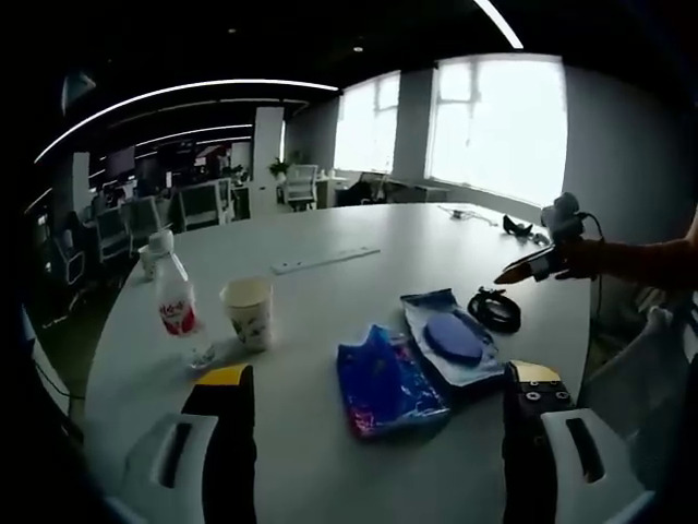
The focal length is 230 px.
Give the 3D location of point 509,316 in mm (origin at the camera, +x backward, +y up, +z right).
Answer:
(-373, -89, 260)

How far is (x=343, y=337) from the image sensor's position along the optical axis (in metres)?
0.317

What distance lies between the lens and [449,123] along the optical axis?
231.4cm

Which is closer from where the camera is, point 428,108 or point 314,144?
point 428,108

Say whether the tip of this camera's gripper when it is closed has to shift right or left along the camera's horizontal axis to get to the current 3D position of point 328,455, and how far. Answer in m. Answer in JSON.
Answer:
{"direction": "left", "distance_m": 0.037}

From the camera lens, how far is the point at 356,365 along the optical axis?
26.2 cm

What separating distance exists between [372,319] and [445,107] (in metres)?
2.992

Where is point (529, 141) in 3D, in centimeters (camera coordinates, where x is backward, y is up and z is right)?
(-164.3, 127.0, 157.1)

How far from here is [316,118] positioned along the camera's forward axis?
4446 mm

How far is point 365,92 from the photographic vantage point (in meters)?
3.261

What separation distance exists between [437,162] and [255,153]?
4.335 meters

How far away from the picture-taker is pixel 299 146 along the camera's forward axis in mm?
5197

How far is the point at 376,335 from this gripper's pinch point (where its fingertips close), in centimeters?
14.7

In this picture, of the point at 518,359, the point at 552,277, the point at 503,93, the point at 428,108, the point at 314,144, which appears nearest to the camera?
the point at 518,359

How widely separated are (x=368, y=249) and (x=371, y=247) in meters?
0.020

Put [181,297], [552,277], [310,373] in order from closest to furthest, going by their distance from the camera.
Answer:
1. [181,297]
2. [310,373]
3. [552,277]

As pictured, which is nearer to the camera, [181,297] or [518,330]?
[181,297]

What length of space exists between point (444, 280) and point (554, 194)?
6.753 ft

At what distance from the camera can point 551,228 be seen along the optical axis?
11.22 inches

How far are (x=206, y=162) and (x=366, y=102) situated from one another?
4.158m

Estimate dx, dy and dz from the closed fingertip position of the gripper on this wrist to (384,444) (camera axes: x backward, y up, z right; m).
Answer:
(-0.051, -0.119, 0.015)

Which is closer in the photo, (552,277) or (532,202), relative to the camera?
(552,277)

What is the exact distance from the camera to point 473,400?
0.223 m

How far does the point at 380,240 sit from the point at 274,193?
8.799 feet

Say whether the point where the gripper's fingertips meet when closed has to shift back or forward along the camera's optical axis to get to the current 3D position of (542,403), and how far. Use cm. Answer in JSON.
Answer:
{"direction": "back", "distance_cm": 6.7}

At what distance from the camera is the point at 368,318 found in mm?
364

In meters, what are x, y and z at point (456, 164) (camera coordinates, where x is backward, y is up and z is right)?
(-2.426, 1.243, 1.007)
